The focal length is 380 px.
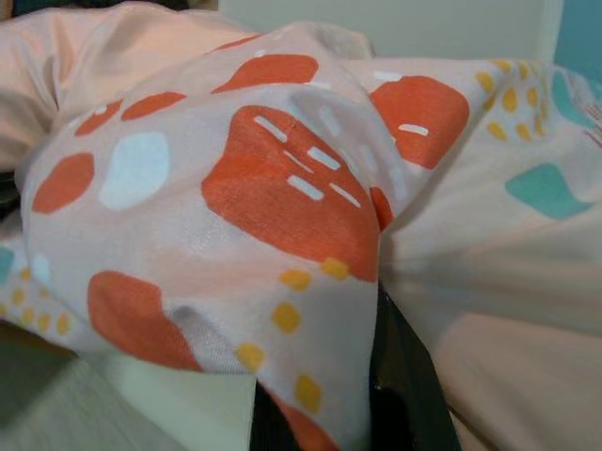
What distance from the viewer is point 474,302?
0.323 feet

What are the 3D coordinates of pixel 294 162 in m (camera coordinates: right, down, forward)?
(-0.001, -0.010, 0.069)

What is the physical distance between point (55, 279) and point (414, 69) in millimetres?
106

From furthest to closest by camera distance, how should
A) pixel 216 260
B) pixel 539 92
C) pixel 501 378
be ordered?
pixel 539 92
pixel 501 378
pixel 216 260

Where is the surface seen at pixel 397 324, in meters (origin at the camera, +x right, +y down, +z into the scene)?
(0.018, 0.020, 0.072)

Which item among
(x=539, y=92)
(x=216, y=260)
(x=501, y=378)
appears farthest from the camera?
(x=539, y=92)

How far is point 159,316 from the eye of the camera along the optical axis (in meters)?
0.059

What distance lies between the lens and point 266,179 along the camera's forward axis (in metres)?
0.063

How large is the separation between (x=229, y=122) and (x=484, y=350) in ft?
0.258

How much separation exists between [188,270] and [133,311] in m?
0.011

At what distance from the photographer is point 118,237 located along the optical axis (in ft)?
0.221

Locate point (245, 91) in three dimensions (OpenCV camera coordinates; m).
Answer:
(-0.012, -0.028, 0.083)

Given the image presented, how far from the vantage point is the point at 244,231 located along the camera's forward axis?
60mm

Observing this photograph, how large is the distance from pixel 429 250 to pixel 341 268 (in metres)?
0.049

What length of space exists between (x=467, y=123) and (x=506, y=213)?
2.7 cm

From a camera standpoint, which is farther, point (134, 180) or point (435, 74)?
point (435, 74)

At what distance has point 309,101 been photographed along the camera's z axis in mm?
83

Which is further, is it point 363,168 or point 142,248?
point 363,168

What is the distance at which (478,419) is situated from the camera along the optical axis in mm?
83

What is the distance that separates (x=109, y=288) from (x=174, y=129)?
0.109 ft

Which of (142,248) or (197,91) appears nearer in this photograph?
(142,248)

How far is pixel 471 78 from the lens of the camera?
0.110 metres

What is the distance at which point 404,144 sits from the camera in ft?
0.315
